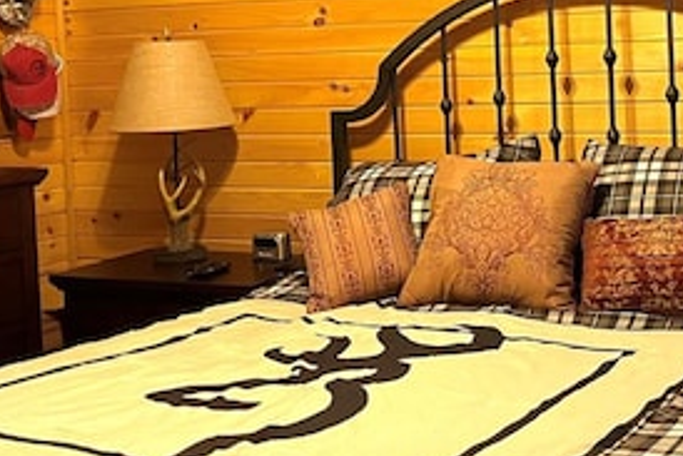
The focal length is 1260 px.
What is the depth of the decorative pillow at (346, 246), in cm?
291.0
